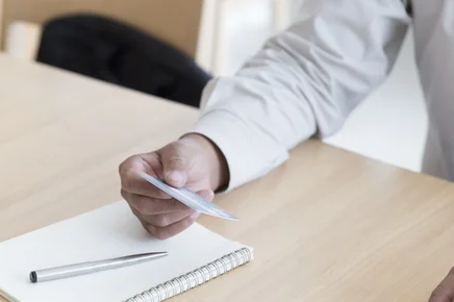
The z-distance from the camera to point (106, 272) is 46.4 inches.
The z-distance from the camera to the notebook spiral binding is 45.2 inches.
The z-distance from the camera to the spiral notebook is 45.6 inches.
